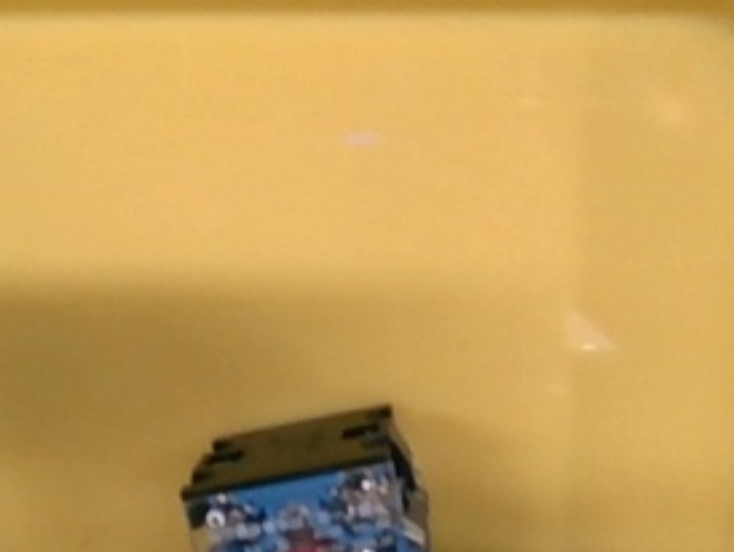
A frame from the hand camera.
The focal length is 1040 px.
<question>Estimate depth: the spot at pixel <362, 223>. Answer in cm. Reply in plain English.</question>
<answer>The picture puts the spot at pixel <362, 223> at a depth of 18 cm.</answer>
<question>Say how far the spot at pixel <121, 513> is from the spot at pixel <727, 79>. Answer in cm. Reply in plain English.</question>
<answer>The straight-line distance between the spot at pixel <121, 513> and the spot at pixel <727, 79> is 13 cm.</answer>
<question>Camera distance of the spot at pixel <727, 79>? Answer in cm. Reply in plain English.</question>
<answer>Along the camera's viewing axis, the spot at pixel <727, 79> is 17 cm out.</answer>
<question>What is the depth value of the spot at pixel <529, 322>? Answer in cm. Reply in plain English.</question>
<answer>The z-distance from the camera to the spot at pixel <529, 322> is 18 cm.</answer>
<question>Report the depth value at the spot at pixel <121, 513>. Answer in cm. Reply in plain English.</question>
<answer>The depth at the spot at pixel <121, 513> is 19 cm.</answer>
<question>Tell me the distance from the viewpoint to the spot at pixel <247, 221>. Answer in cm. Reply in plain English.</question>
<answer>From the viewpoint of this photo, the spot at pixel <247, 221> is 18 cm away.</answer>
